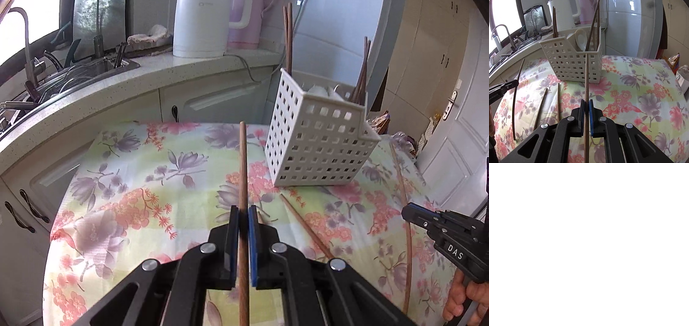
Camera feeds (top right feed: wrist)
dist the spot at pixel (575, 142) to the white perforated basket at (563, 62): 195 mm
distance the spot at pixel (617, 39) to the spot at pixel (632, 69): 360 mm
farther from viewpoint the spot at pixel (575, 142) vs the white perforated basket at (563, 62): The white perforated basket at (563, 62)
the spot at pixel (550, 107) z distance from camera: 212 mm
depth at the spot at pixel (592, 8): 465 mm
